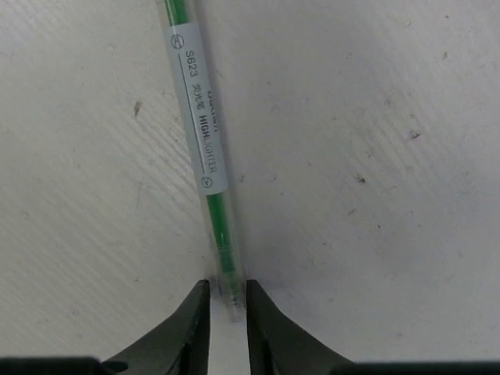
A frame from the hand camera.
Left or right: which way must the jaws travel to line up with the thin green pen at (184,37)?
A. left
B. right
A
what is distance of the thin green pen at (184,37) to the camera
A. 241 mm
B. 112 mm
B
